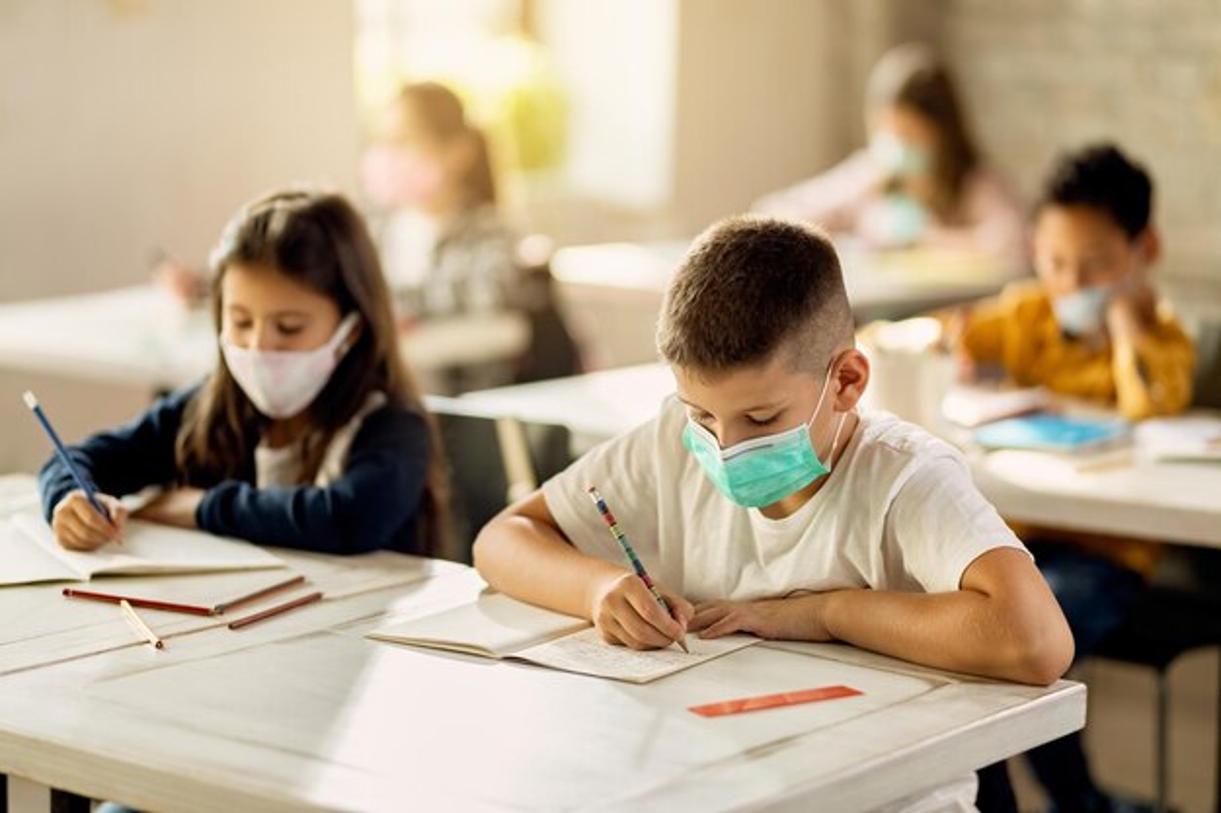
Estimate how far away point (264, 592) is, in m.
2.176
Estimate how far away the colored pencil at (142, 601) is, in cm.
213.3
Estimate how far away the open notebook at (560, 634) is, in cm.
197.8
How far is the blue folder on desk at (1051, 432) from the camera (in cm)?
309.8
